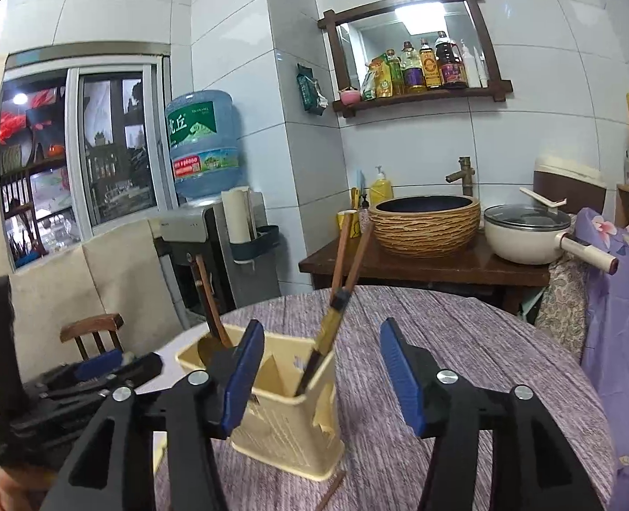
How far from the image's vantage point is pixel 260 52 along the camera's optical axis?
0.782m

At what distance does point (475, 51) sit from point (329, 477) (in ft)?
4.175

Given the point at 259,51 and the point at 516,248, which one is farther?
the point at 259,51

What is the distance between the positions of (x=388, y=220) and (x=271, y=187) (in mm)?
445

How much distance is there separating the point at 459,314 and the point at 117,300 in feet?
3.494

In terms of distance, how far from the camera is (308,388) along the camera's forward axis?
0.572ft

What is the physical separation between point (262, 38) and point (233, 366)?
42.51 inches

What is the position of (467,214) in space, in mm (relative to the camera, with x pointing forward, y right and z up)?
(684, 435, 117)

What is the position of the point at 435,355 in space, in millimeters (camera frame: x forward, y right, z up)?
(378, 188, -157)

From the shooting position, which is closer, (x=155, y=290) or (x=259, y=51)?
(x=259, y=51)

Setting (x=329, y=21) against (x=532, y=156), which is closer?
(x=532, y=156)

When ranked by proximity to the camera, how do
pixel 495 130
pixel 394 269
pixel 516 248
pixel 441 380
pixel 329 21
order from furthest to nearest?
1. pixel 329 21
2. pixel 495 130
3. pixel 394 269
4. pixel 516 248
5. pixel 441 380

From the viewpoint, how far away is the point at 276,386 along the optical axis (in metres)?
0.255

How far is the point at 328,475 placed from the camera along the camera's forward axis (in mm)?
220

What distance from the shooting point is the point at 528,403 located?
0.192ft

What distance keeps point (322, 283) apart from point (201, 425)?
93.5cm

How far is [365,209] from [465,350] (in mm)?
790

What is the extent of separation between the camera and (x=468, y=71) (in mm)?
711

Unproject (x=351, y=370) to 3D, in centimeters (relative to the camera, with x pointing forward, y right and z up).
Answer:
(38.7, 5.5, -17.6)

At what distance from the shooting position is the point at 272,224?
0.999m

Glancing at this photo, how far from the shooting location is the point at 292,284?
3.513ft

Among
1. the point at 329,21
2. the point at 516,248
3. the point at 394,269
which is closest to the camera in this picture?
the point at 516,248

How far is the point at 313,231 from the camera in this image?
3.324ft
